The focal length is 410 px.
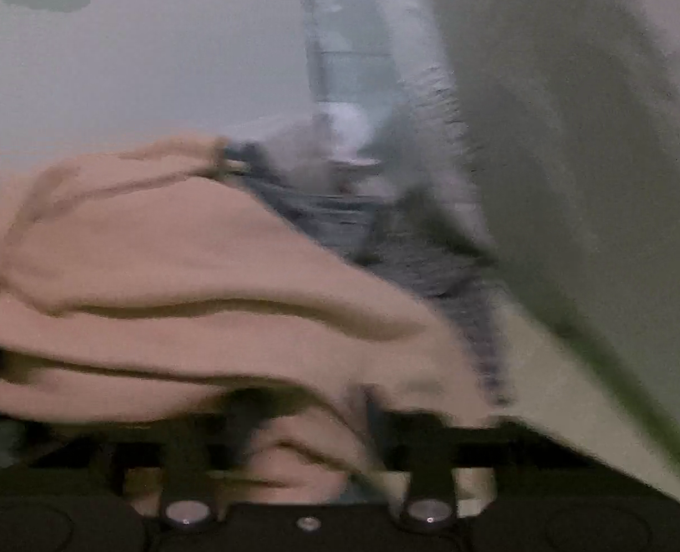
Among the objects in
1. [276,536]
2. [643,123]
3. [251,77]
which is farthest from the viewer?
[251,77]

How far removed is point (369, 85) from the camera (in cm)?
35.3

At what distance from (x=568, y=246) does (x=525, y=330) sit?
8.8cm

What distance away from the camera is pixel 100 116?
34.3 centimetres

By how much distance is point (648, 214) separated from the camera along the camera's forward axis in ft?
0.661

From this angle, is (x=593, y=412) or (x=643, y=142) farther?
(x=593, y=412)

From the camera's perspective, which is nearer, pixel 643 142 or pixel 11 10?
pixel 643 142

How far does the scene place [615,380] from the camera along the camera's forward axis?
276 millimetres

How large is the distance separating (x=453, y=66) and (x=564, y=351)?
244mm

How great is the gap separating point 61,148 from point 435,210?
363 millimetres

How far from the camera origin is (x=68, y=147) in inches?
12.89

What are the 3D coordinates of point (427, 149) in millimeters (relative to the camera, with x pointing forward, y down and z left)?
(338, -108, -76)

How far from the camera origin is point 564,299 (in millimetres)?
292

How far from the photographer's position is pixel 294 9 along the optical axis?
0.380 meters

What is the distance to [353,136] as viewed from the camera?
387 mm

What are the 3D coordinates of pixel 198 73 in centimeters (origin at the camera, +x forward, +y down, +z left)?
(39.5, -22.4, 15.1)

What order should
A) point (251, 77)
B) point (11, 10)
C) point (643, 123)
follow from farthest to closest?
1. point (251, 77)
2. point (11, 10)
3. point (643, 123)

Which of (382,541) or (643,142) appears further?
(643,142)

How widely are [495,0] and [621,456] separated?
1.079 ft

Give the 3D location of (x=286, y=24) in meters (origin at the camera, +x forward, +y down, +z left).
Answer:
(0.388, -0.276, 0.053)

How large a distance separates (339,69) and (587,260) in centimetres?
28.1

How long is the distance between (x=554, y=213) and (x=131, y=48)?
0.414 meters

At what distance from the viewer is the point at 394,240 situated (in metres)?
0.368
